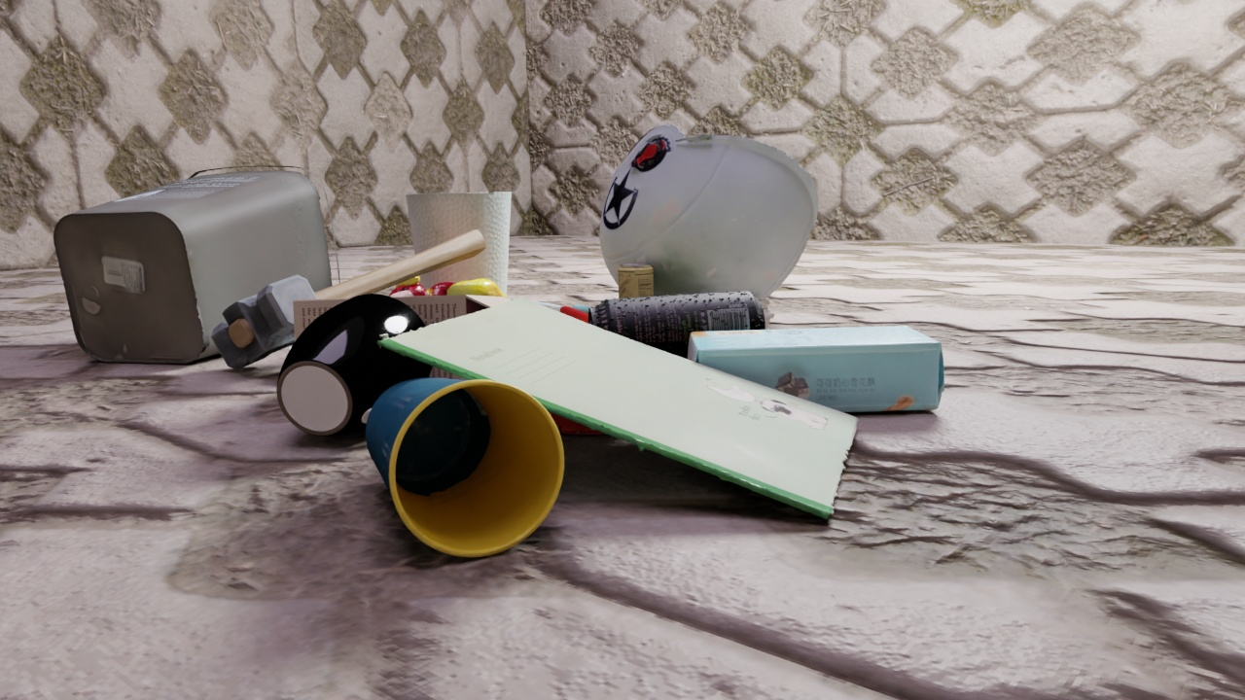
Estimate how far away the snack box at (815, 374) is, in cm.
65.1
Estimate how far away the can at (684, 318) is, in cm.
71.4
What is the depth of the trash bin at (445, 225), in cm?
115.3
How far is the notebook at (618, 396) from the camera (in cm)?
53.1
